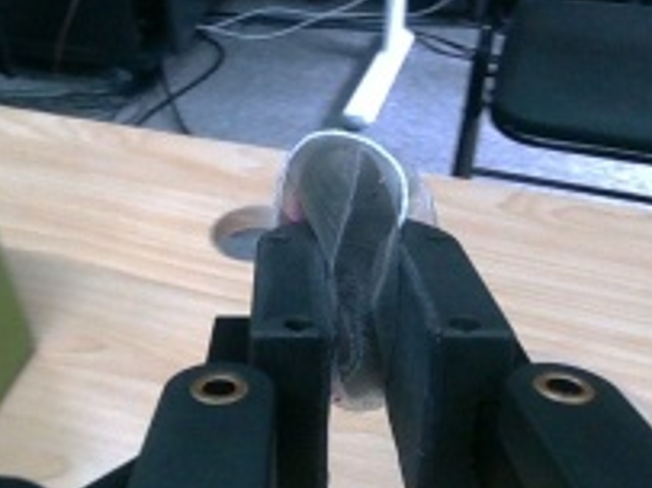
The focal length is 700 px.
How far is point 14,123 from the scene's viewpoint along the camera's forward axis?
48.6 cm

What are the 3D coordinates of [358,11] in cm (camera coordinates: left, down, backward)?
(-9.1, -68.6, -207.3)

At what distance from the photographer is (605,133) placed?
0.810m

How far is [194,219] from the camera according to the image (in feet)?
1.336

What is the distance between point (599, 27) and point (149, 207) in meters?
0.816

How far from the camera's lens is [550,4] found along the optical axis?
1068mm

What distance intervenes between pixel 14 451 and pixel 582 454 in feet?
0.919

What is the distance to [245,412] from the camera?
6.8 cm

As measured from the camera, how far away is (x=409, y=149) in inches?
61.12

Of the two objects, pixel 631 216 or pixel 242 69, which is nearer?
pixel 631 216

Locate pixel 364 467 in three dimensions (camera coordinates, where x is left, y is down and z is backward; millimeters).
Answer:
(-15, 92, -287)

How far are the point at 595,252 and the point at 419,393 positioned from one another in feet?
1.110

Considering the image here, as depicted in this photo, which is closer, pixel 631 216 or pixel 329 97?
pixel 631 216

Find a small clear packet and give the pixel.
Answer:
(348, 210)

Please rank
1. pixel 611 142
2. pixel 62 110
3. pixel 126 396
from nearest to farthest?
1. pixel 126 396
2. pixel 611 142
3. pixel 62 110

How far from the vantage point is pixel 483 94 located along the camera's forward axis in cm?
92.7

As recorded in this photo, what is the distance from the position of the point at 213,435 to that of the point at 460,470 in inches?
1.28

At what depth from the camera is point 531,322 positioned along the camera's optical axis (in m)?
0.350
